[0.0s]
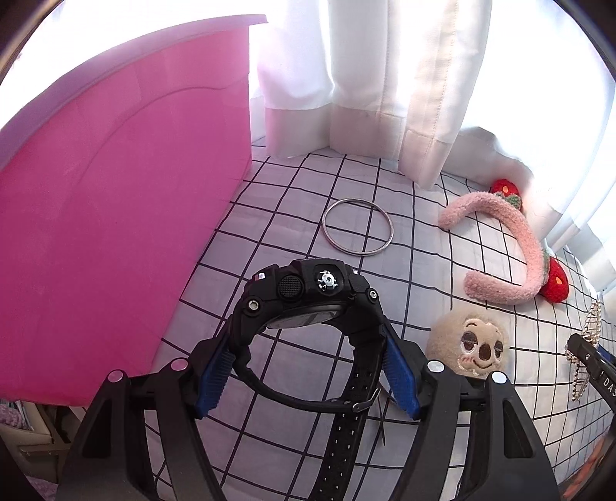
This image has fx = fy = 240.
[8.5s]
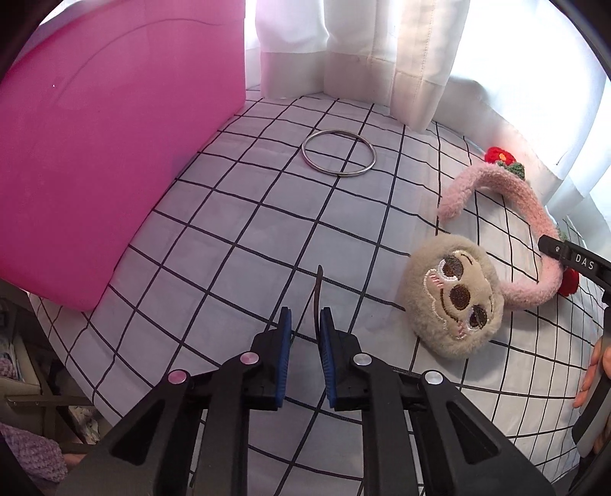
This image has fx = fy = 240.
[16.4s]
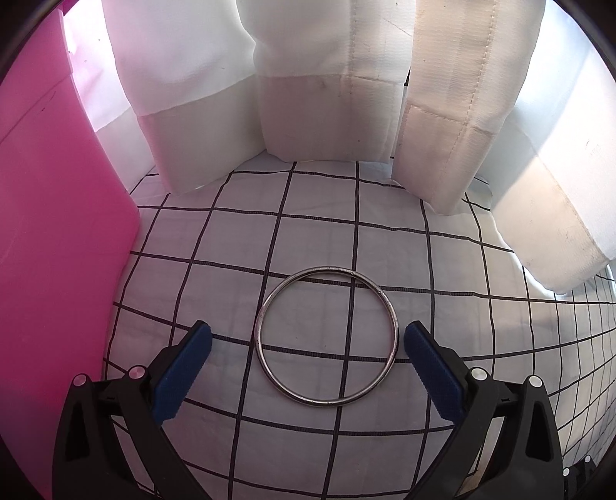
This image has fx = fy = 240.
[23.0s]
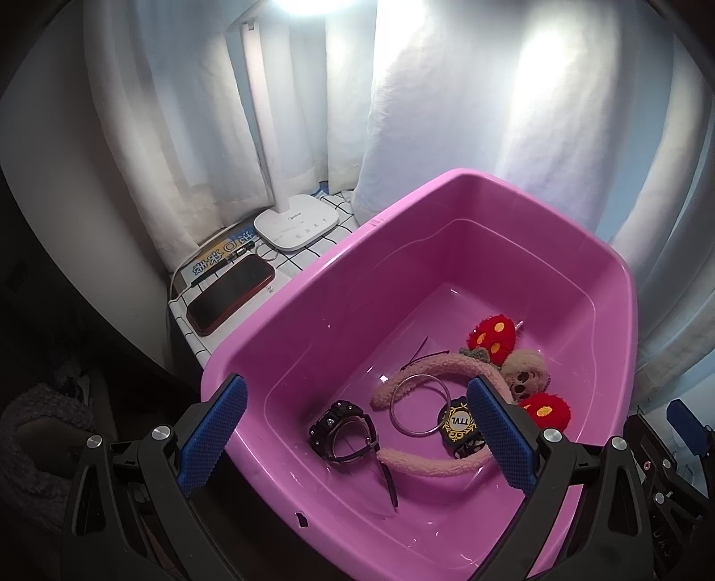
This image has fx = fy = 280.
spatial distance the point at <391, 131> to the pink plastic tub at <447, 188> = 11.5 centimetres
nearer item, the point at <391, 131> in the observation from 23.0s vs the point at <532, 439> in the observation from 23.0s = the point at <532, 439> in the observation from 23.0s
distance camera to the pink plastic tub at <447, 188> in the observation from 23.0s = 26.8 centimetres
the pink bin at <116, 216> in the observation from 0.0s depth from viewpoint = 8.9 centimetres
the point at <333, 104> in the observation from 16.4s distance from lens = 12.4 centimetres
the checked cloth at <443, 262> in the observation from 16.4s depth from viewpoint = 12.8 centimetres
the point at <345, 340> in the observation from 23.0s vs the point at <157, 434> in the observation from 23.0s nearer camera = the point at <157, 434> in the observation from 23.0s
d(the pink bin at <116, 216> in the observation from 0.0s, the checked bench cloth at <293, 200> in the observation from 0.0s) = 17.8 centimetres
